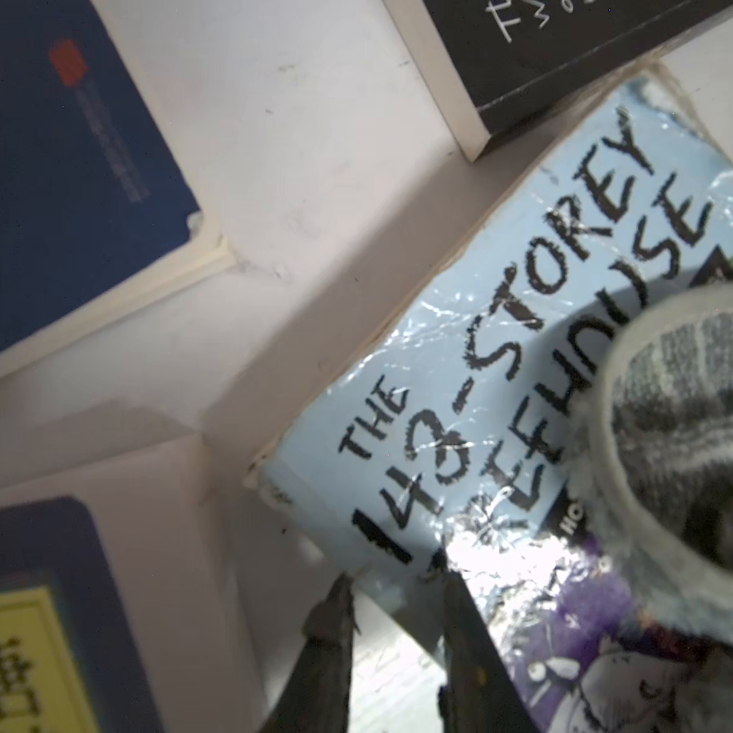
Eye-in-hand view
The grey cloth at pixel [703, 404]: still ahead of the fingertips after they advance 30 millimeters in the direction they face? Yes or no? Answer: No.
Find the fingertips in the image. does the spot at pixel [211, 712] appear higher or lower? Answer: Lower.
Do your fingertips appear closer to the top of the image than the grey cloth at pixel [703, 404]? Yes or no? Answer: No.
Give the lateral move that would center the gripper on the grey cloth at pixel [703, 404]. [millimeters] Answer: Right 71 millimeters.
